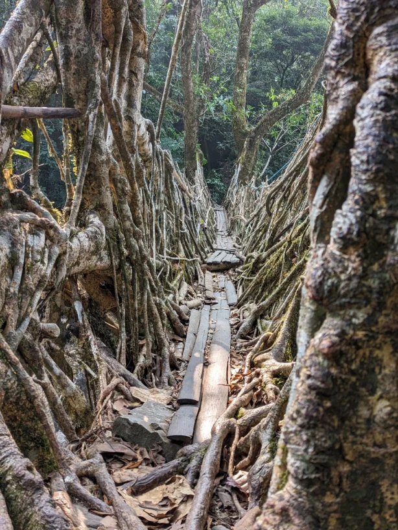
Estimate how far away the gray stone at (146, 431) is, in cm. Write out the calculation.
Endpoints: (117, 417), (180, 448)
Actual size ≈ 28.4 cm
Size in pixels = √((180 - 117)² + (448 - 417)²) = 70 px
Focal length ≈ 450 px
Distance from the camera = focal length · actual size / size in pixels = 450 · 28.4 / 70 = 182.6 cm
